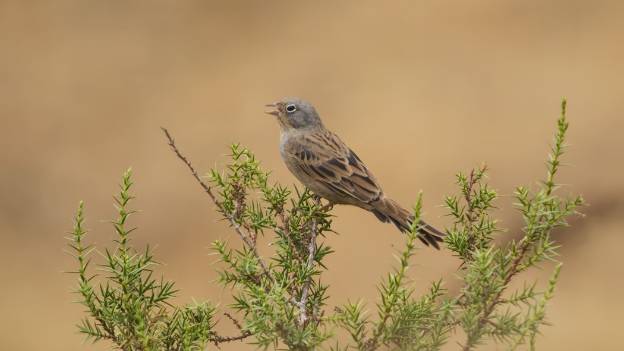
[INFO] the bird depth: 56.7 centimetres.
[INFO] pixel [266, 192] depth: 42.6 centimetres.
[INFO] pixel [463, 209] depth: 39.0 centimetres.
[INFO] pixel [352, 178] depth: 55.5 centimetres.
